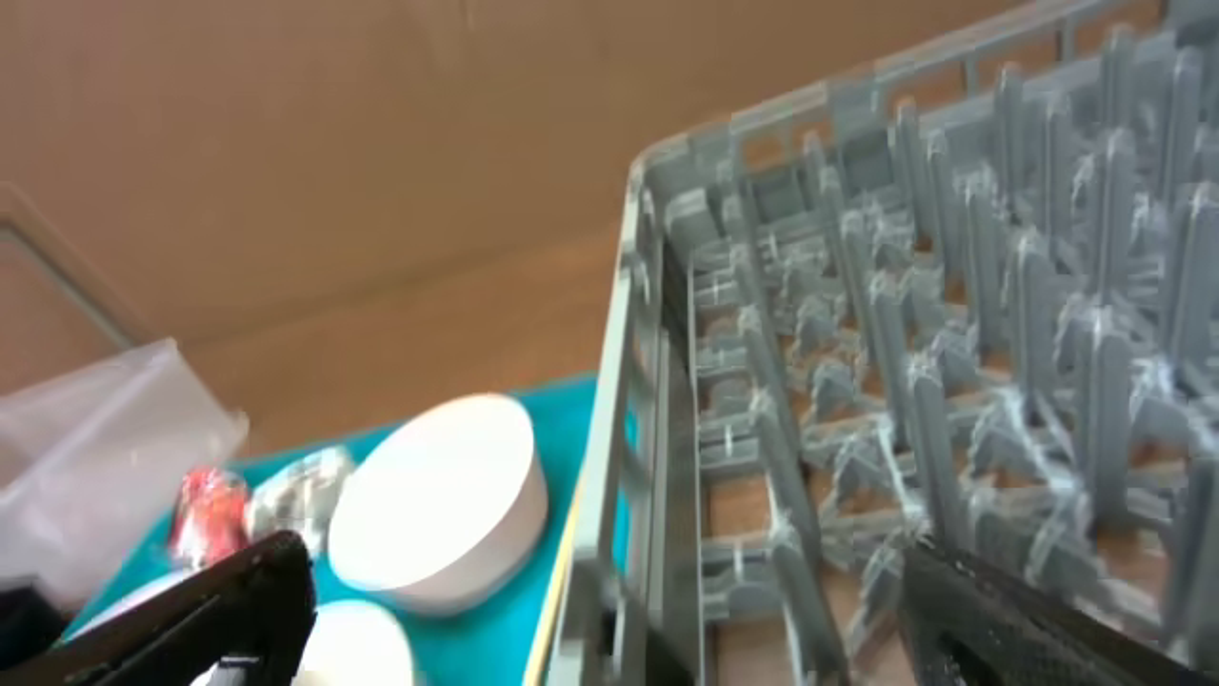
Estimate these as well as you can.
**is the bowl at (439, 521) over 30cm wide
Return a boolean.**
false

**The teal tray is how far from the camera? Use cm. A rough figure will do.**
29cm

**What's the distance between the red snack wrapper at (210, 536) and the bowl at (439, 521)? Use cm. A rough figure will do.**
24cm

